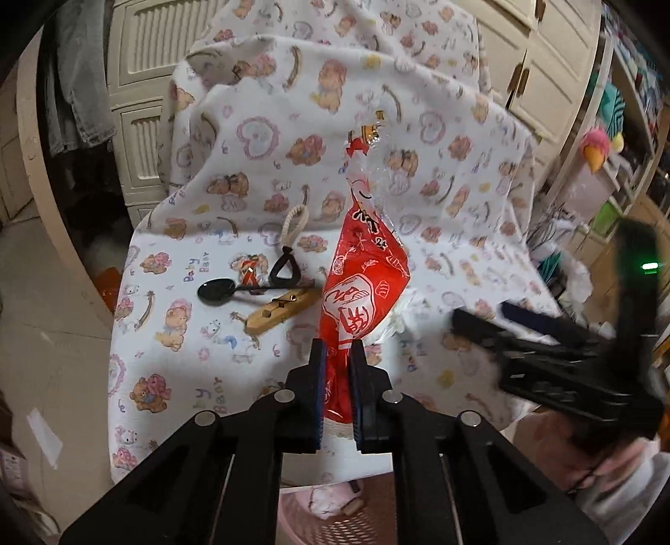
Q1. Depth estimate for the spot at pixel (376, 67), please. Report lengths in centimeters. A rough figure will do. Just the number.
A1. 16

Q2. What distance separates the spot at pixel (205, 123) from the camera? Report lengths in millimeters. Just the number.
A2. 165

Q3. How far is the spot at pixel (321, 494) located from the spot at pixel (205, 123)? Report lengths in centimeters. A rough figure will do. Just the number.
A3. 63

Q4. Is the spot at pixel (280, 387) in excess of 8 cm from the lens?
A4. Yes

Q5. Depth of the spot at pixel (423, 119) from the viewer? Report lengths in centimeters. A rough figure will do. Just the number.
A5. 20

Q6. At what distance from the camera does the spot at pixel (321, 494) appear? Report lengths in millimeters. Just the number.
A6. 400

